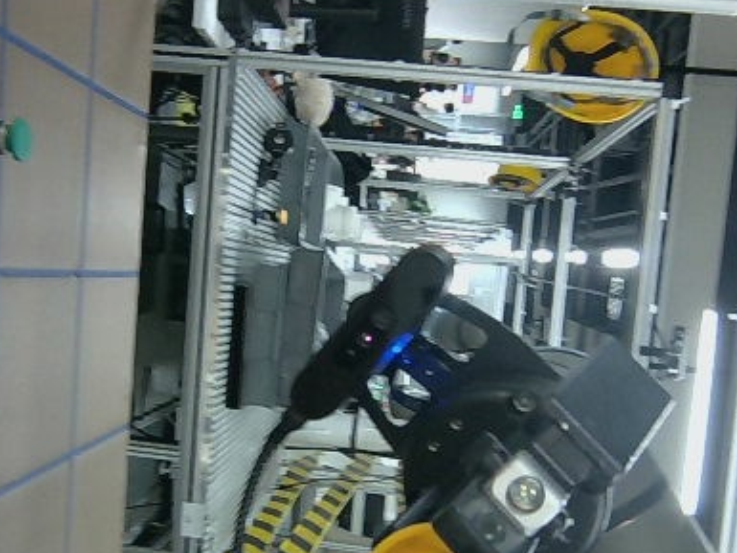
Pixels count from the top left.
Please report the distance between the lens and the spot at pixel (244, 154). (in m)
Roughly 2.084 m from the viewpoint.
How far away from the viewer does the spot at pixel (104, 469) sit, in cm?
123.3 cm from the camera.
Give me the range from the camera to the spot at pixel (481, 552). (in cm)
It's about 27.8 cm away.
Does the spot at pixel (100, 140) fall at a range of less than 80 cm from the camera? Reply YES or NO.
NO
